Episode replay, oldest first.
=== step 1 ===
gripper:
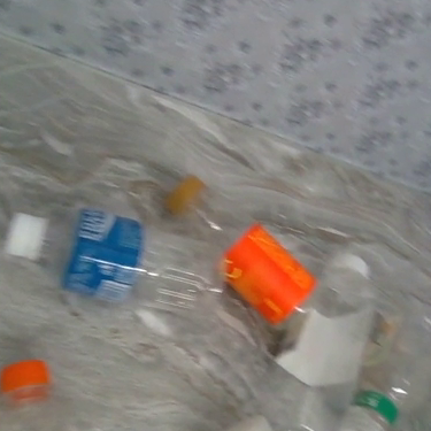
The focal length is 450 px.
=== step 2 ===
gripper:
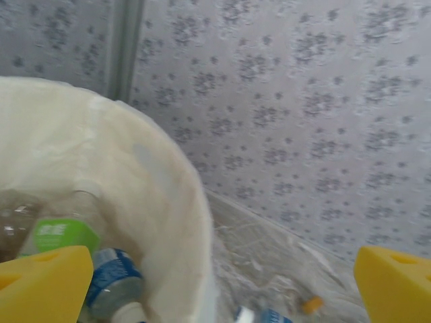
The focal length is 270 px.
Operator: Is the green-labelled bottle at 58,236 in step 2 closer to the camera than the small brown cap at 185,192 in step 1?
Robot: yes
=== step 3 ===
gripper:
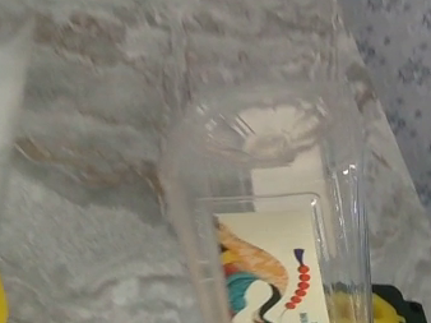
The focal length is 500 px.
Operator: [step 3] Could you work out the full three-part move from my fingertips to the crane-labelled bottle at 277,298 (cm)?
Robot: right: 0.8 centimetres; down: 4.3 centimetres; forward: 4.1 centimetres
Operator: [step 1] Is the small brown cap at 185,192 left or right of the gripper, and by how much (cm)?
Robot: left: 2.6 centimetres
